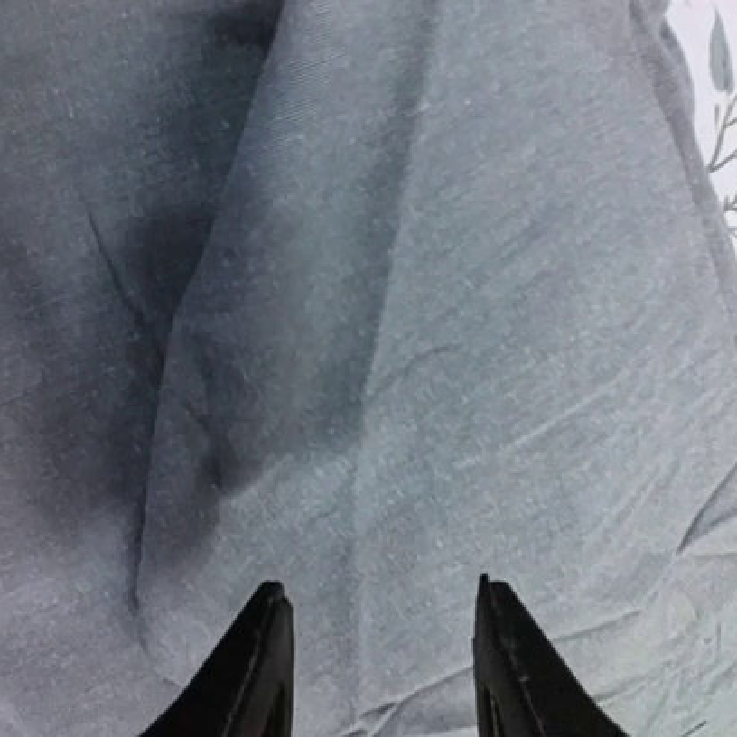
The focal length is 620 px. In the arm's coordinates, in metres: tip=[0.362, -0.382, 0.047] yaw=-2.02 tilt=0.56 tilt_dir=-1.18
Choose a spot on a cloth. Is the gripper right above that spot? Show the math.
Cloth: at (266, 223)
Going straight down, the gripper lands at: (313, 516)
Gap right in the image ≈ -0.008 m
Gap up in the image ≈ 0.066 m
Image right, in the arm's axes = (cos(yaw), sin(yaw)) = (cos(-2.02), sin(-2.02)) = (-0.434, -0.901)
Image up, in the arm's axes = (-sin(yaw), cos(yaw)) = (0.901, -0.434)
Move = gap right × image right + gap up × image up = -0.008 × (-0.434, -0.901) + 0.066 × (0.901, -0.434) = (0.063, -0.021) m
Goal = tip + move = (0.362, -0.382) + (0.063, -0.021) = (0.425, -0.403) m
Length of the move = √(0.063² + (-0.021)²) = 0.066 m
Lined up (within 0.02 m)? 0.066 ≥ 0.02, so no
